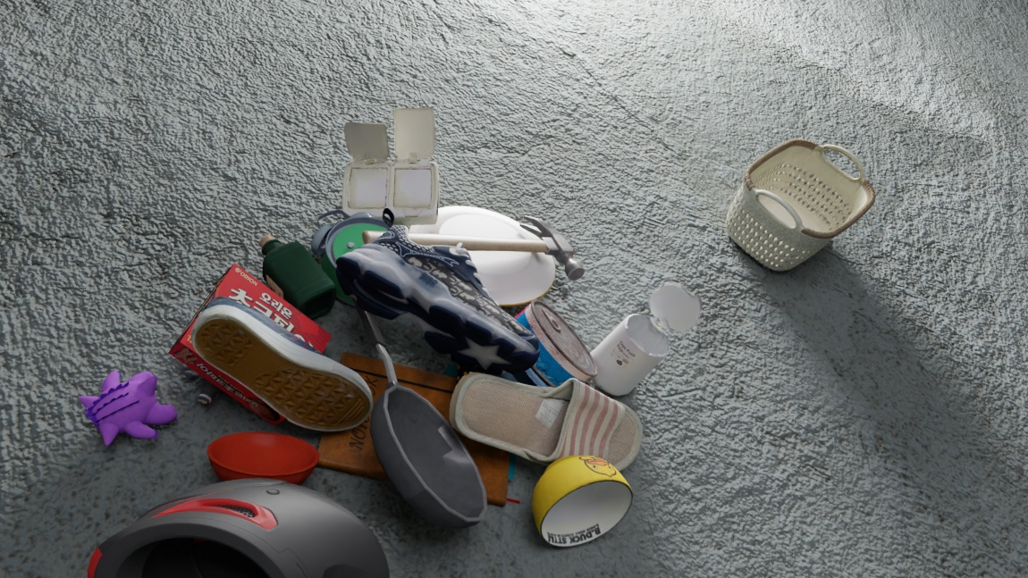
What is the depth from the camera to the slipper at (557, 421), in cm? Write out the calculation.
Edges: (448, 412), (642, 427)
True size across the line of sight: about 23.8 cm
Size in the image = sqrt((642 - 448)^2 + (427 - 412)^2) = 195 px
Focal length: about 820 px
Depth = focal length * true size / size in the image = 820 * 23.8 / 195 = 100.1 cm
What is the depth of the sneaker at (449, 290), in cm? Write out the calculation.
Edges: (342, 254), (533, 366)
True size across the line of sight: about 27.2 cm
Size in the image = sqrt((533 - 342)^2 + (366 - 254)^2) = 221 px
Depth = focal length * true size / size in the image = 820 * 27.2 / 221 = 100.9 cm
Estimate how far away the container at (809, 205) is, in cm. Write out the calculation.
Edges: (737, 245), (854, 155)
True size across the line of sight: about 25.3 cm
Size in the image = sqrt((854 - 737)^2 + (245 - 155)^2) = 148 px
Depth = focal length * true size / size in the image = 820 * 25.3 / 148 = 140.2 cm
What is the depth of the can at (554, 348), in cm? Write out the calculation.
Edges: (533, 301), (587, 382)
True size across the line of sight: about 13.0 cm
Size in the image = sqrt((587 - 533)^2 + (382 - 301)^2) = 97 px
Depth = focal length * true size / size in the image = 820 * 13.0 / 97 = 109.9 cm
